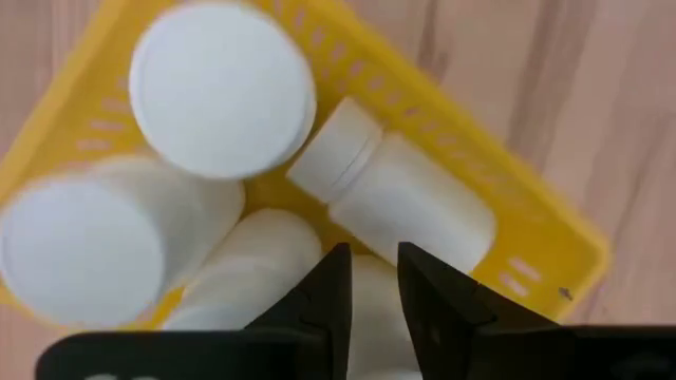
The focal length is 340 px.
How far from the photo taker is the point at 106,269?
8.0 cm

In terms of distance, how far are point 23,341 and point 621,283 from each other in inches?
11.86

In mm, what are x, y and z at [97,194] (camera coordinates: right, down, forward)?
(-55, 0, 77)

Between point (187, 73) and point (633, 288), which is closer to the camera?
point (187, 73)

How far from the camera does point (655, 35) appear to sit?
15.7 cm

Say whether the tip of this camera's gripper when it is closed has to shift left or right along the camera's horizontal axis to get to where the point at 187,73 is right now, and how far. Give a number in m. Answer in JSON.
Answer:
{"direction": "left", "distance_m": 0.045}

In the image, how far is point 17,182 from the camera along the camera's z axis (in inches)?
5.56

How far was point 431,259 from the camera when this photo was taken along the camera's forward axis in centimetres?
8.9

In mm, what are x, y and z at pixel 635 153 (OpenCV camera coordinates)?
(147, -20, 168)

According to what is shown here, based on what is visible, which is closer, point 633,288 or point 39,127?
point 39,127

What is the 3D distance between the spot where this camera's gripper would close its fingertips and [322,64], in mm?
83

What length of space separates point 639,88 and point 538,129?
53mm

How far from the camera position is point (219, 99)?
0.08 m

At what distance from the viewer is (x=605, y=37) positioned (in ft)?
0.51

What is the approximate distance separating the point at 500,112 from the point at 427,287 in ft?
0.37

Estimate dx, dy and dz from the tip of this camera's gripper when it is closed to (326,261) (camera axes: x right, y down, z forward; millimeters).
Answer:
(-14, -1, -20)

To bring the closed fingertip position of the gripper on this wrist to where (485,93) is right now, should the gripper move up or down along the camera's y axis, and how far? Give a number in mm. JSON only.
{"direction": "up", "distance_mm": 64}

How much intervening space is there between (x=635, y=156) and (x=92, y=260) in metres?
0.23

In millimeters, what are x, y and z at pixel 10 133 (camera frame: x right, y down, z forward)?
(-135, -24, 139)

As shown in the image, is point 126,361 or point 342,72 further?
point 342,72

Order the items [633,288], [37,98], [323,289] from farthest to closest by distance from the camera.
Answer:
1. [633,288]
2. [37,98]
3. [323,289]

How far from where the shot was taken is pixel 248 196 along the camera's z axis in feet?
0.49

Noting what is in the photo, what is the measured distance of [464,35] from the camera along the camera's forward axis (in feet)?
0.49

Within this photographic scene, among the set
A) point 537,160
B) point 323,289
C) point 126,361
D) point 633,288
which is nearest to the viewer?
point 126,361

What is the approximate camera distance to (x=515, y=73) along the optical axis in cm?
15.4

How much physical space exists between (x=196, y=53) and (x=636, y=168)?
0.672 feet

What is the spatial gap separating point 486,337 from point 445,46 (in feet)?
0.43
